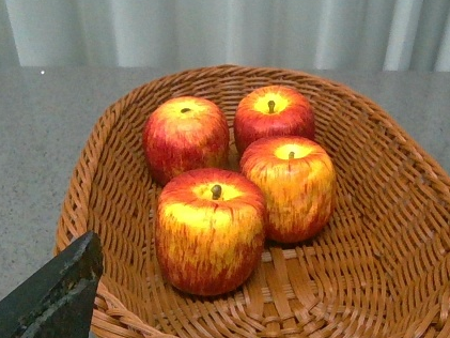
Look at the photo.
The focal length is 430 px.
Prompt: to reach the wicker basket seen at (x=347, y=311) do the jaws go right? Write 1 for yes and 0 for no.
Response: 1

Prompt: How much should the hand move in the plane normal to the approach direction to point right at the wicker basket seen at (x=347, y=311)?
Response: Move the gripper 57 millimetres to the right and 138 millimetres down.

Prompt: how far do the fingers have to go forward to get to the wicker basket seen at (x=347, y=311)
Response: Looks like 89 millimetres.

